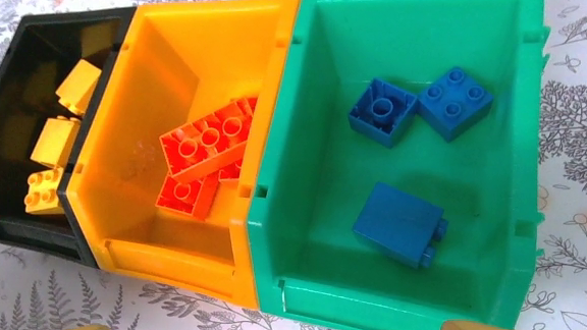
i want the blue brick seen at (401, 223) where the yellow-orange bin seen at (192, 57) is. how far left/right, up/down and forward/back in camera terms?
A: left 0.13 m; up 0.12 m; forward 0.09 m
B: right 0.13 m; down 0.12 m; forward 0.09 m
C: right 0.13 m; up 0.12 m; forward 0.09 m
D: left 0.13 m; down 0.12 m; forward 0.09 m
A
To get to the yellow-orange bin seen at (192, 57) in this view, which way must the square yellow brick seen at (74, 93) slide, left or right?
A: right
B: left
A
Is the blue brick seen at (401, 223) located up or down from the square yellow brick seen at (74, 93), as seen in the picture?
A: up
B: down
B
